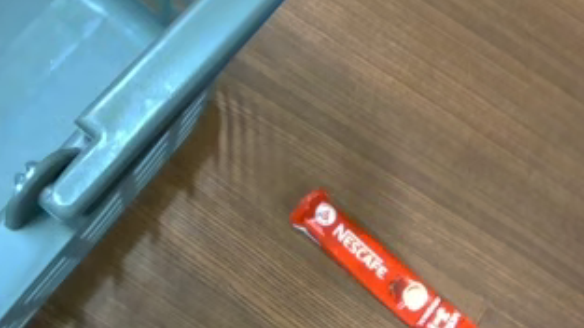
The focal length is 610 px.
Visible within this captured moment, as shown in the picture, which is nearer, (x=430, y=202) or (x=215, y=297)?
(x=215, y=297)

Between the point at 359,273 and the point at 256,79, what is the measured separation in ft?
0.525

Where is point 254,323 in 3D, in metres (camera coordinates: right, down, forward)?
(-0.025, 0.107, 0.410)

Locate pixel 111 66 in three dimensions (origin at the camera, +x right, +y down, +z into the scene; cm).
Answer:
(-12.5, -6.7, 41.5)

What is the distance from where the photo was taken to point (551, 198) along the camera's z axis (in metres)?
0.466

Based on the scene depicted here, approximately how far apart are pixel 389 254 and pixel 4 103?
28.0 cm

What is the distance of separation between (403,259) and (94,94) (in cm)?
24.5

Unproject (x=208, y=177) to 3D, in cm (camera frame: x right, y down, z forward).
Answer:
(-5.9, 1.0, 43.0)

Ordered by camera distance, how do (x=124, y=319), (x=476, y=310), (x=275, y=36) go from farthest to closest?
1. (x=275, y=36)
2. (x=476, y=310)
3. (x=124, y=319)

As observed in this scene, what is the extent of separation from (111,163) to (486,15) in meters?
0.436

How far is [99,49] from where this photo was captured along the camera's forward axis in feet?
1.369

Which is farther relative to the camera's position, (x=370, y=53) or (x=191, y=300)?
(x=370, y=53)

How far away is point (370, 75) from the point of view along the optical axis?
0.468 meters

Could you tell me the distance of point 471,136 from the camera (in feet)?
1.536

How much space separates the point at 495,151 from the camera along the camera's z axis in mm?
468

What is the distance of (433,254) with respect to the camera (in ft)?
1.447

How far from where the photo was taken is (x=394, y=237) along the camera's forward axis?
440 millimetres

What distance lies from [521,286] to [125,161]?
1.264 ft

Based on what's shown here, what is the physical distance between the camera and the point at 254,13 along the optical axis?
143 millimetres

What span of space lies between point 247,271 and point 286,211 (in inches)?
1.97

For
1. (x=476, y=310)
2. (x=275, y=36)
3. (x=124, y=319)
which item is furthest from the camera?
(x=275, y=36)

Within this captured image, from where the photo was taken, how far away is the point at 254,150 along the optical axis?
440 millimetres
